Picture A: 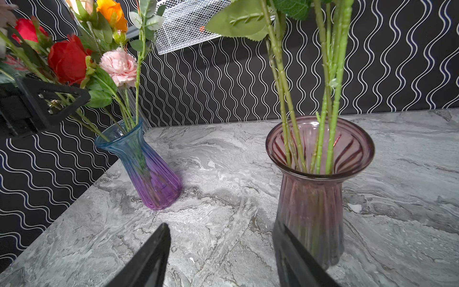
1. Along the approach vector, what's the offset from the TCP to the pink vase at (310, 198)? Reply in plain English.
The pink vase at (310, 198): 0.067 meters.
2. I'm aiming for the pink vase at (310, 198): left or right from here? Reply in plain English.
Hmm, right.
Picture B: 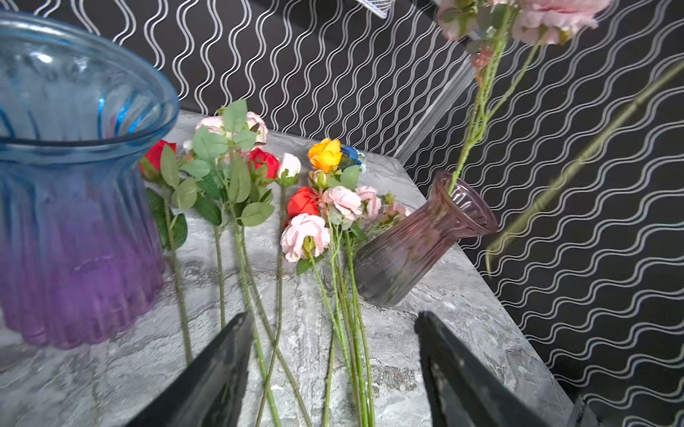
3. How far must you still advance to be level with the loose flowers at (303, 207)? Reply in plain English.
About 0.298 meters.
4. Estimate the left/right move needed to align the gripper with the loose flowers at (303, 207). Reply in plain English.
About 0.052 meters left.
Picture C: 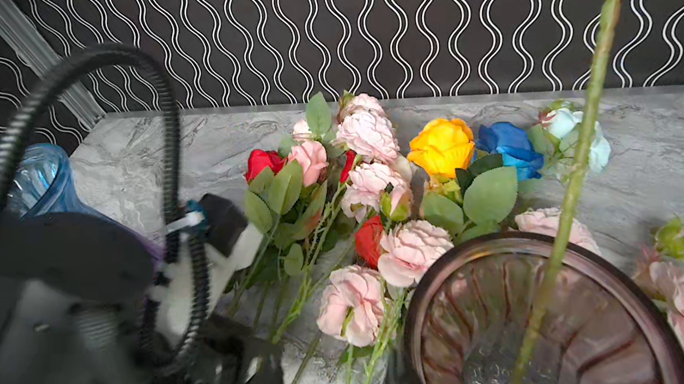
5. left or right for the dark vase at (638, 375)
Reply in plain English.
Right, judging by the image.
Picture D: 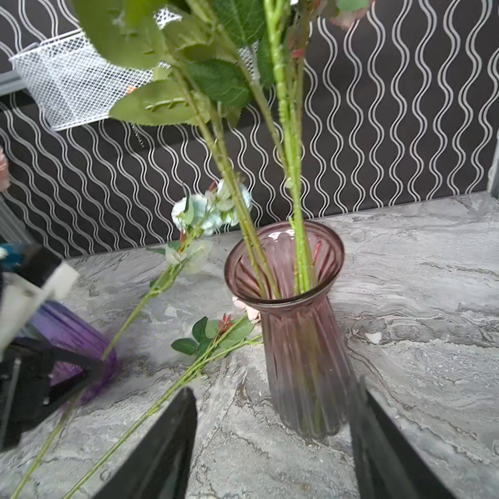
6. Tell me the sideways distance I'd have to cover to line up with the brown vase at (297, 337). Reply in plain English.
0.024 meters right to line up with the brown vase at (297, 337).
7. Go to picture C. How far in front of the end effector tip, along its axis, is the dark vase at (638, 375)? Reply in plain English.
Around 0.030 meters to go.
